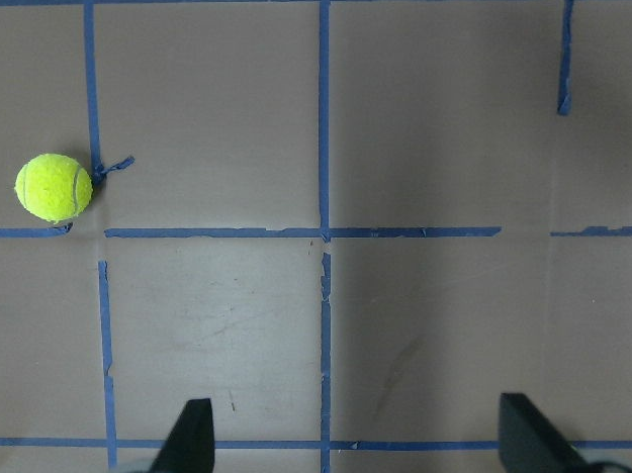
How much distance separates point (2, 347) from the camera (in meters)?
0.518

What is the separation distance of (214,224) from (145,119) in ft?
0.429

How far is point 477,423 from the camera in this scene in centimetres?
51.8

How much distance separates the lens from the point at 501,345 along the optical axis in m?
0.509

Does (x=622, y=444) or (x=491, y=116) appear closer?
(x=491, y=116)

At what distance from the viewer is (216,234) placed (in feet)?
1.645

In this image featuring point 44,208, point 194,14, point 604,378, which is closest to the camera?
point 44,208

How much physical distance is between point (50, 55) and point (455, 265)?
1.566 feet

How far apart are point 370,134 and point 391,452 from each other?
13.79 inches

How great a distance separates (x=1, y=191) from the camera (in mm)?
500

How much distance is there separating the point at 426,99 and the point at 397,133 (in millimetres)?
45

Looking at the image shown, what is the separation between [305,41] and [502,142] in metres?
0.227

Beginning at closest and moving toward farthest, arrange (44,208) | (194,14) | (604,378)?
(44,208) → (194,14) → (604,378)

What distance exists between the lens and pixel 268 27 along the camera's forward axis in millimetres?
479

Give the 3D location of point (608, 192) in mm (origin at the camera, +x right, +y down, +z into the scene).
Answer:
(306, -46, 490)

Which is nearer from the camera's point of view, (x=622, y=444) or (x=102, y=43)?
(x=102, y=43)

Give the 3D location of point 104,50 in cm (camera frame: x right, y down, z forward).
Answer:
(-21.8, -19.2, 48.4)

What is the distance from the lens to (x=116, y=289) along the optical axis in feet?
1.671

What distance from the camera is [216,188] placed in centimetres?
49.7

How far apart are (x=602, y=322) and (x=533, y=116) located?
234 millimetres

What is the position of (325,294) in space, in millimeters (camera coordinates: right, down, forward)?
(10, 63, 506)

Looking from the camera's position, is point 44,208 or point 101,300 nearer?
point 44,208

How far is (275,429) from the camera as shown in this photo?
1.713ft
